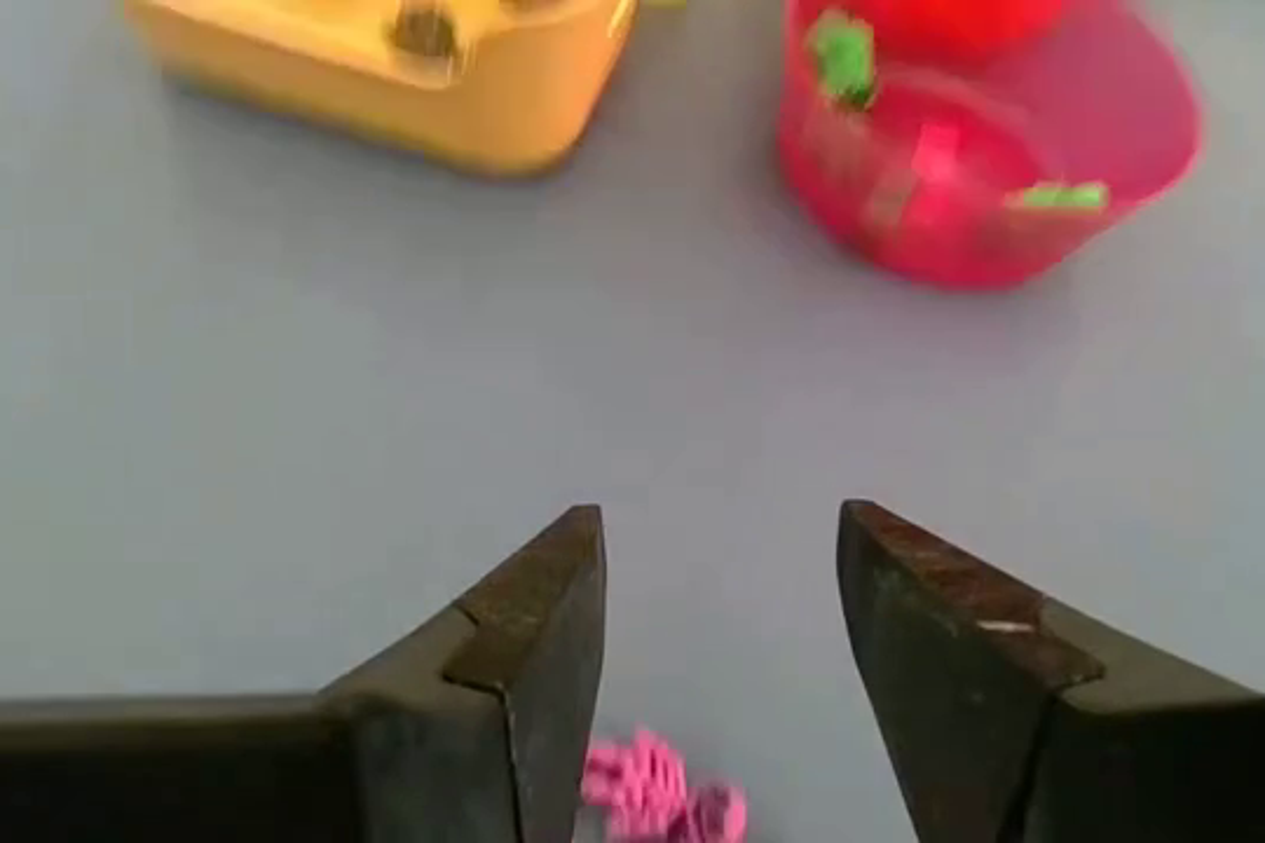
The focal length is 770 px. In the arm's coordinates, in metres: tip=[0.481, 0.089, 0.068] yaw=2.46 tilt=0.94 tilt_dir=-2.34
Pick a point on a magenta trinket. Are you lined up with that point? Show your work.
Magenta trinket: at (654, 785)
Spot straight below the gripper: (655, 674)
Error right in the image: about -0.002 m
Error up in the image: about -0.022 m
Image right, in the arm's axes = (cos(yaw), sin(yaw)) = (cos(2.46), sin(2.46)) = (-0.777, 0.630)
Image up, in the arm's axes = (-sin(yaw), cos(yaw)) = (-0.630, -0.777)
Move = error right * image right + error up * image up = -0.002 * (-0.777, 0.630) + (-0.022) * (-0.630, -0.777) = (0.015, 0.016) m
Target = tip + move = (0.481, 0.089) + (0.015, 0.016) = (0.496, 0.105) m
Length of the move = sqrt(0.015^2 + 0.016^2) = 0.022 m
Lined up (within 0.02 m)? 0.022 >= 0.02, so no
